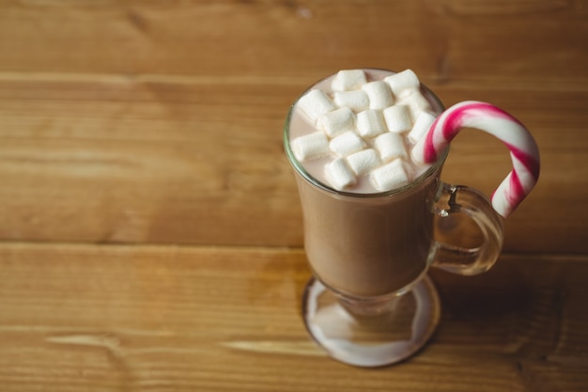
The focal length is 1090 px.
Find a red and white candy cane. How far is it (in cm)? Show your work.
Position in the image: (496, 129)
Endpoints: (438, 117), (537, 179)
Size in pixels = sqrt((537 - 438)^2 + (179 - 117)^2) = 117 px
Actual size: about 5.3 cm
Distance = focal length * actual size / size in pixels = 1090 * 5.3 / 117 = 49.4 cm
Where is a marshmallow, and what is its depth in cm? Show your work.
Position in the image: (390, 176)
Endpoints: (371, 182), (405, 170)
Size in pixels = sqrt((405 - 371)^2 + (182 - 170)^2) = 36 px
Actual size: about 1.7 cm
Distance = focal length * actual size / size in pixels = 1090 * 1.7 / 36 = 51.5 cm
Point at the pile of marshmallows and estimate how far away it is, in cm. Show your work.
Position in the image: (366, 128)
Endpoints: (293, 150), (432, 109)
Size in pixels = sqrt((432 - 293)^2 + (150 - 109)^2) = 145 px
Actual size: about 7.1 cm
Distance = focal length * actual size / size in pixels = 1090 * 7.1 / 145 = 53.4 cm
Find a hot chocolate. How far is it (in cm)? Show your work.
Position in the image: (359, 203)
Endpoints: (363, 71), (376, 295)
Size in pixels = sqrt((376 - 363)^2 + (295 - 71)^2) = 224 px
Actual size: about 11.2 cm
Distance = focal length * actual size / size in pixels = 1090 * 11.2 / 224 = 54.5 cm
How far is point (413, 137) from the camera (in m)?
0.533
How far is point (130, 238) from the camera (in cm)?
66.7
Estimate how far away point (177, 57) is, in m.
0.765
